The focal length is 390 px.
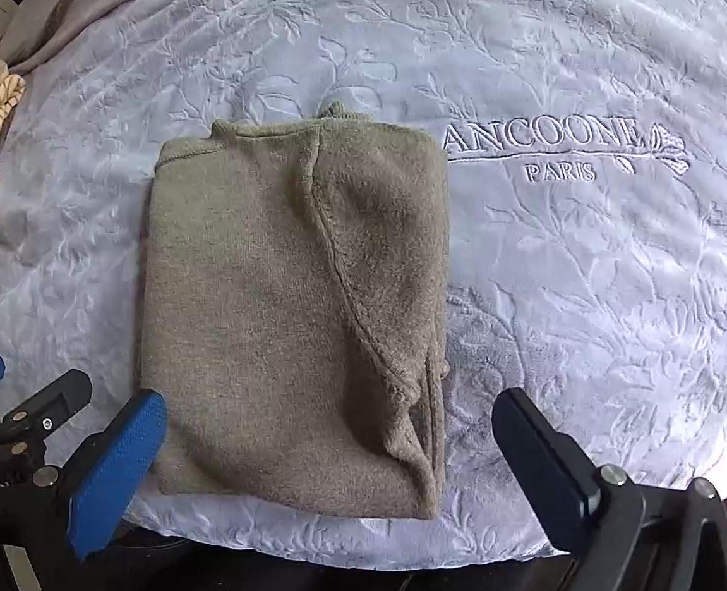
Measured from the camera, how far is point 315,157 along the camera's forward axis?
0.846 ft

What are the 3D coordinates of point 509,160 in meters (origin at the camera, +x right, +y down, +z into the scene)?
(0.119, -0.106, 0.283)

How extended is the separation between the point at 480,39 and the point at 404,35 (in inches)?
2.92

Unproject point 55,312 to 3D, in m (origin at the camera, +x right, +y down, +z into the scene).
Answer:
(-0.347, 0.024, 0.338)

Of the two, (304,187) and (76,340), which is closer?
(304,187)

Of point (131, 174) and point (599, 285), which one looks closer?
point (599, 285)

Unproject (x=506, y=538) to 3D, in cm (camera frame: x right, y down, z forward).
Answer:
(10.5, 17.2, 22.3)

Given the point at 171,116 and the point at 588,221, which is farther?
the point at 171,116

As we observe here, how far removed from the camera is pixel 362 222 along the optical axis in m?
0.23

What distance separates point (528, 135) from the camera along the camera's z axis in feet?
0.92

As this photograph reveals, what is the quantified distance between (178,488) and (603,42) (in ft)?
1.77

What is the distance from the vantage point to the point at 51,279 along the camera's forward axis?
1.139 ft

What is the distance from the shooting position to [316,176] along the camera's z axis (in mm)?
251

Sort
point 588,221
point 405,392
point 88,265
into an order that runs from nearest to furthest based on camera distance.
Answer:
1. point 405,392
2. point 588,221
3. point 88,265

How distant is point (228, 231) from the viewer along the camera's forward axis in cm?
25.9

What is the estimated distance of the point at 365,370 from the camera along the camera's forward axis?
213mm

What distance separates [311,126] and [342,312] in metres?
0.15

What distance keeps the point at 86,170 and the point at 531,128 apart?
0.49 meters

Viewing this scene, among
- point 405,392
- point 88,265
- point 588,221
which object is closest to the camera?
point 405,392

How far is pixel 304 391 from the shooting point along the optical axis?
22.7 centimetres

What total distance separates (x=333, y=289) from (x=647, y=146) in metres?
0.30

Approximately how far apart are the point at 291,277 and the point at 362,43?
0.25 meters

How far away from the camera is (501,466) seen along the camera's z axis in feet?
0.75
